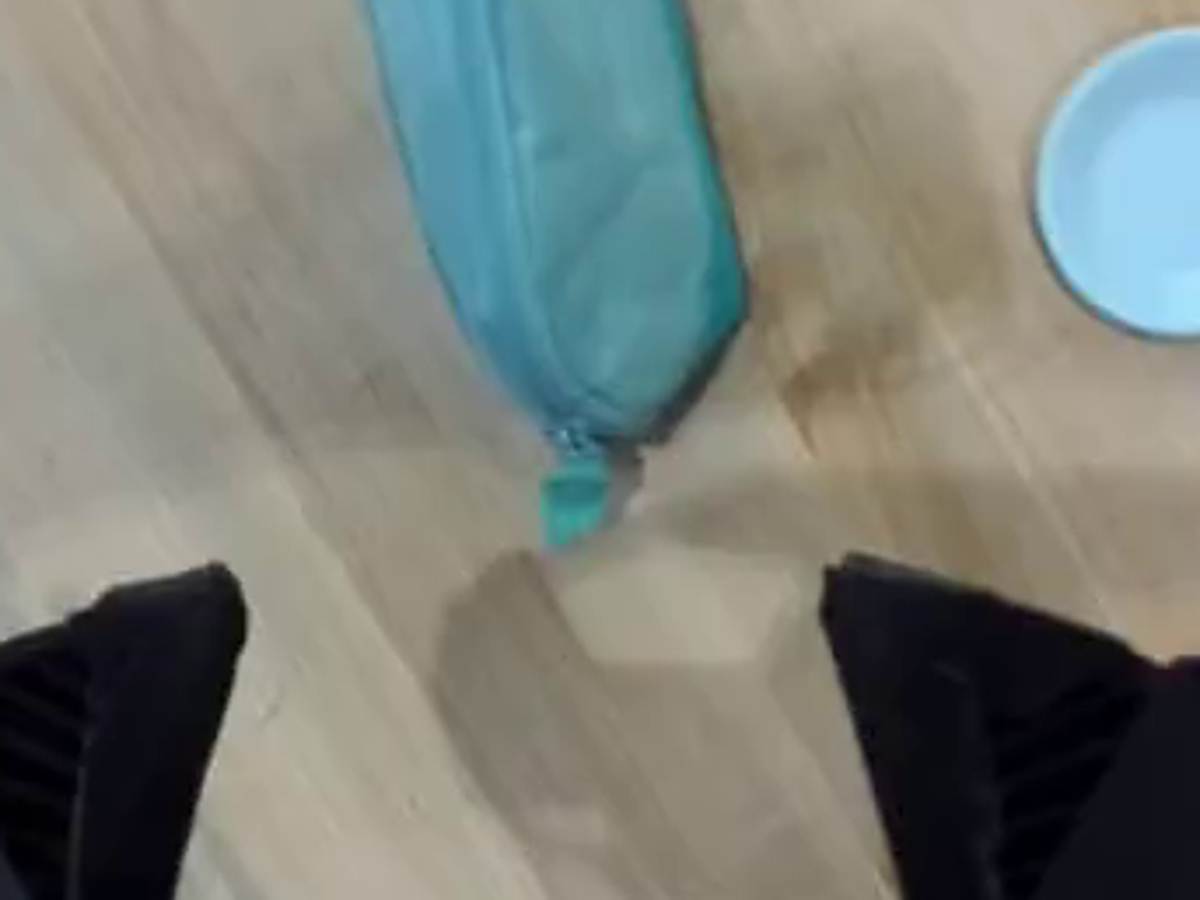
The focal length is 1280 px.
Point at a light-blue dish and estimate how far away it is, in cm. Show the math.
Location: (1198, 180)
Endpoints: (1194, 29), (1194, 337)
Size in pixels = 337 - 29 = 308 px
True size ≈ 8.0 cm
Depth = focal length × true size / size in pixels = 1280 × 8.0 / 308 = 33.2 cm
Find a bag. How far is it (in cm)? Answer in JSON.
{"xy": [530, 33], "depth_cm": 28.0}
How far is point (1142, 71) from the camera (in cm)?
33.7
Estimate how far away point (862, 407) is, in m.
0.366
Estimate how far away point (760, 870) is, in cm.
38.4
